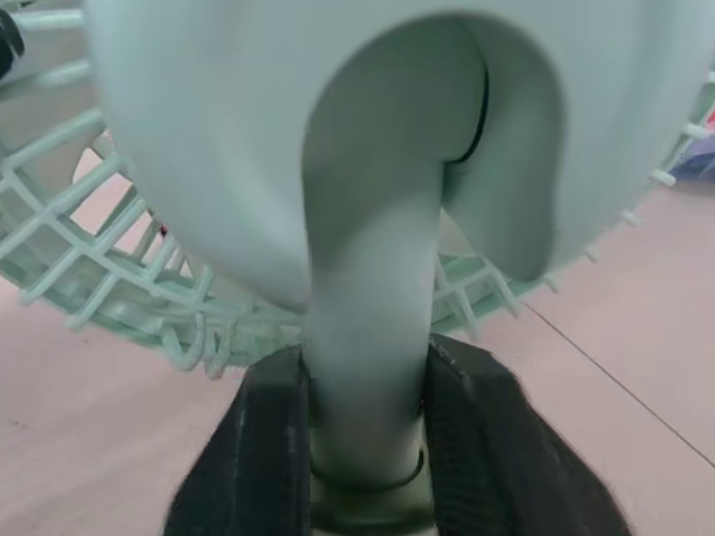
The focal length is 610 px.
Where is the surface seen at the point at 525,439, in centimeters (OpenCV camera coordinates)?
(1.8, 1.8, 6.6)

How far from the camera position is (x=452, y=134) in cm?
6.6

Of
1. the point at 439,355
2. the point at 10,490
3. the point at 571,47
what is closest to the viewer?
the point at 571,47

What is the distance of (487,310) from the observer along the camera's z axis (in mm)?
112

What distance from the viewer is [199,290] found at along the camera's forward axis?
0.098 metres

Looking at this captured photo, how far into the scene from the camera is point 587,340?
264 millimetres

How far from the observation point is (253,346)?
0.104m

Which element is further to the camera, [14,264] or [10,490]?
[10,490]

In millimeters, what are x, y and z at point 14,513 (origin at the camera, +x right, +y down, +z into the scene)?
(-128, 92, 211)

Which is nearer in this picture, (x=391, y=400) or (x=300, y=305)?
(x=300, y=305)

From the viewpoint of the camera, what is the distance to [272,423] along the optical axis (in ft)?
0.221

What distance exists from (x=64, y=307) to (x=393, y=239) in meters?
0.057

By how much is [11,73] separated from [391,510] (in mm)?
85

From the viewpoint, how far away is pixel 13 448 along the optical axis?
0.765ft

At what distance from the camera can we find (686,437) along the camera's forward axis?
225 mm

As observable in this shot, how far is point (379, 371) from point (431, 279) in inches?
0.57

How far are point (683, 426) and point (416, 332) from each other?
0.193m

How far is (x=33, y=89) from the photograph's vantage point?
0.083 m

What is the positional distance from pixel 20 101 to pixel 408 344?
0.215ft

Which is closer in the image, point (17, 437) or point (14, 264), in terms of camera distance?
point (14, 264)

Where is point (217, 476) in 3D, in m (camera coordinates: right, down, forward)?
(-0.015, 0.023, 0.063)

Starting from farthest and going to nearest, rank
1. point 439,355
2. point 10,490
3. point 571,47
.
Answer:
point 10,490, point 439,355, point 571,47

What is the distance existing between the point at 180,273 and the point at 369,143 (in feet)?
0.155
